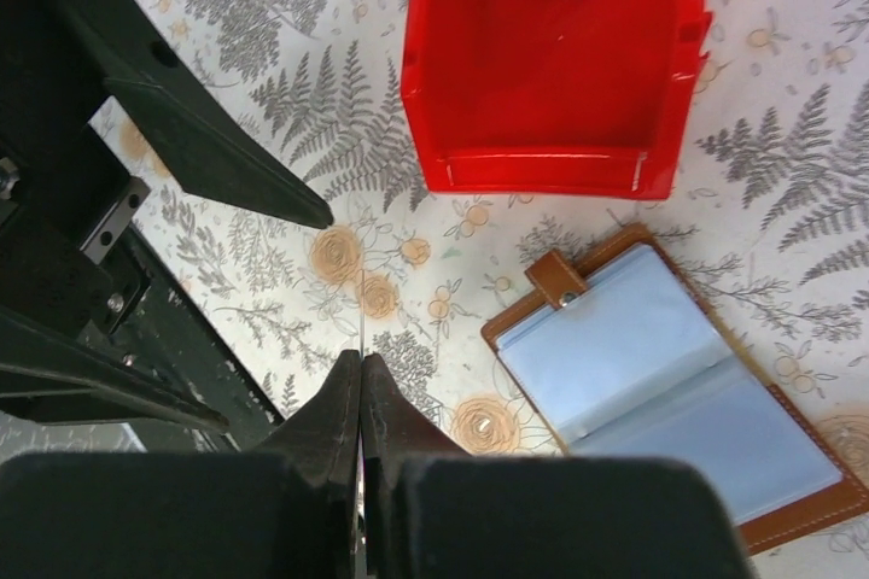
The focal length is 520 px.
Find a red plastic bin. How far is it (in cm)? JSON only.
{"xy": [547, 83], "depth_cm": 28.7}
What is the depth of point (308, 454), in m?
0.075
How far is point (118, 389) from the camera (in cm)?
14.9
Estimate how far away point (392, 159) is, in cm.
33.1
